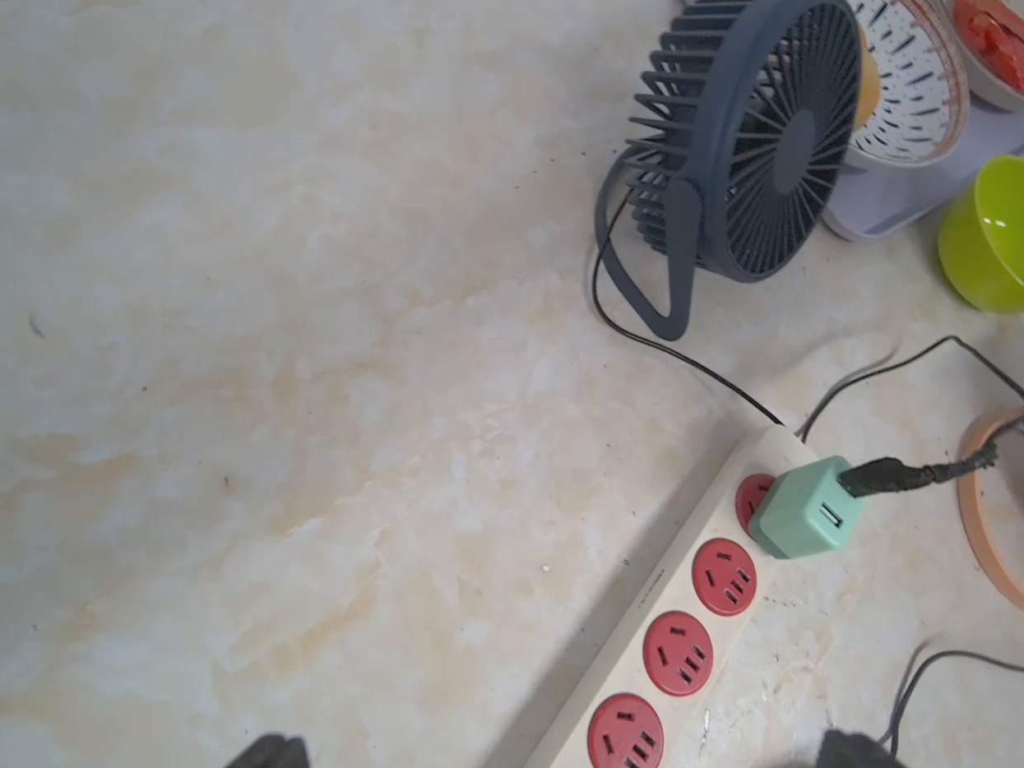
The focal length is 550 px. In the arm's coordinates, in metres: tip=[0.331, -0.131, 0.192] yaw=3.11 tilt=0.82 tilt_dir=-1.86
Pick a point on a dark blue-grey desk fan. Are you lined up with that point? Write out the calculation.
Dark blue-grey desk fan: at (754, 129)
Where the gripper would land if it went straight down: (441, 667)
Offset right in the picture ≈ 0.124 m
Offset up in the picture ≈ 0.225 m
Picture right, in the arm's axes = (cos(yaw), sin(yaw)) = (cos(3.11), sin(3.11)) = (-1.000, 0.032)
Picture up, in the arm's axes = (-sin(yaw), cos(yaw)) = (-0.032, -1.000)
Move = offset right × picture right + offset up × picture up = 0.124 × (-1.000, 0.032) + 0.225 × (-0.032, -1.000) = (-0.131, -0.221) m
Goal = tip + move = (0.331, -0.131) + (-0.131, -0.221) = (0.200, -0.352) m
Length of the move = √((-0.131)² + (-0.221)²) = 0.257 m
Lined up (within 0.02 m)? 0.257 ≥ 0.02, so no
